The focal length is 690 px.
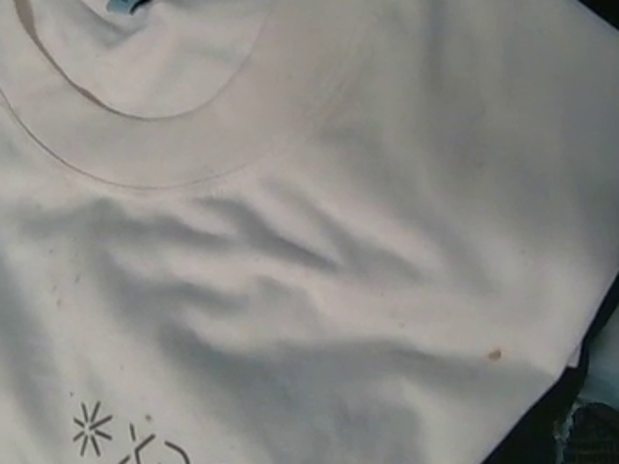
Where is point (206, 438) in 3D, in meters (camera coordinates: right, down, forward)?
(-0.031, 0.062, 0.207)

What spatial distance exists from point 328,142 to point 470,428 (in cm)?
9.4

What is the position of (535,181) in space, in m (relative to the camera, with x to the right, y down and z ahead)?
(0.061, -0.014, 0.191)

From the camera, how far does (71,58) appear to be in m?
0.256

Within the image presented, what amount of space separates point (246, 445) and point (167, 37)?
5.59 inches

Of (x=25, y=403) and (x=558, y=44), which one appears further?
(x=25, y=403)

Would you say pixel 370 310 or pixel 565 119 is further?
pixel 370 310

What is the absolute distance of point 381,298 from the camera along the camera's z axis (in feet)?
0.694

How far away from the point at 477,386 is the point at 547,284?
1.42 inches

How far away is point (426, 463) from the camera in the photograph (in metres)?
0.201

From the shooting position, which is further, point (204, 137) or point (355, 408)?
point (204, 137)

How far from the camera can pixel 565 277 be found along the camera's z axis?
0.194 m

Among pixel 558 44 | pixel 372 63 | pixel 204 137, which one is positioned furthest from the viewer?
pixel 204 137

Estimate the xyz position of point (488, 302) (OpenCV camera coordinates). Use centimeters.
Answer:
(5.1, 2.0, 20.4)

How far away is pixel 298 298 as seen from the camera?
21.7cm

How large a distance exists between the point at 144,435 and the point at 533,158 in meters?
0.141

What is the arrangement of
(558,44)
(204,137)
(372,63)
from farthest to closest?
1. (204,137)
2. (372,63)
3. (558,44)

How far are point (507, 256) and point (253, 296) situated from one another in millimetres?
78

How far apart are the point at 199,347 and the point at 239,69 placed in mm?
92

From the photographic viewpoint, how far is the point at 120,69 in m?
0.250

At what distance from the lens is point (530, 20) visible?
182mm

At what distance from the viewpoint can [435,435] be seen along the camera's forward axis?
203 millimetres

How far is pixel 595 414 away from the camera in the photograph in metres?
0.091
